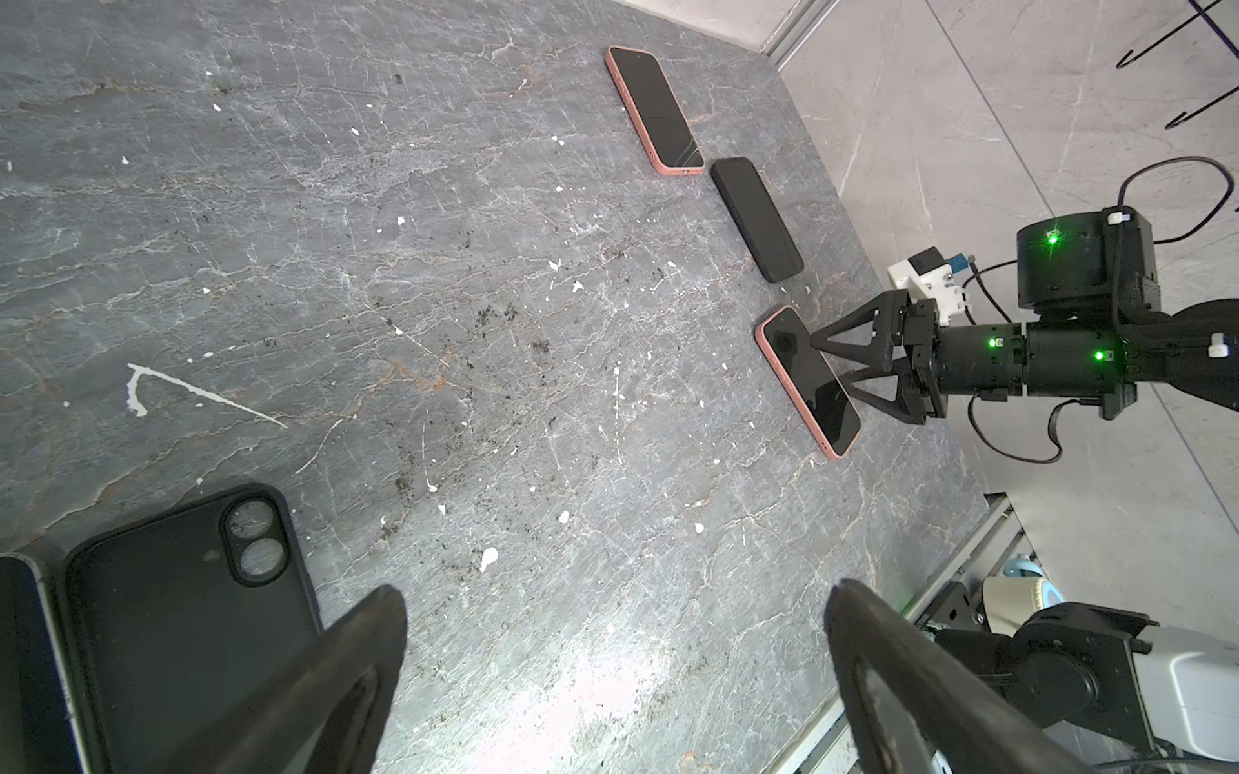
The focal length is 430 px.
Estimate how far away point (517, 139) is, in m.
0.375
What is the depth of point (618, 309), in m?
0.369
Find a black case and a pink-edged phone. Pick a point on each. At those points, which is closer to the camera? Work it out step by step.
Black case: at (178, 635), depth ≈ 18.5 cm
Pink-edged phone: at (655, 114), depth ≈ 47.4 cm
Comparison: 18.5 < 47.4
Closer: black case
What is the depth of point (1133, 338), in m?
0.283
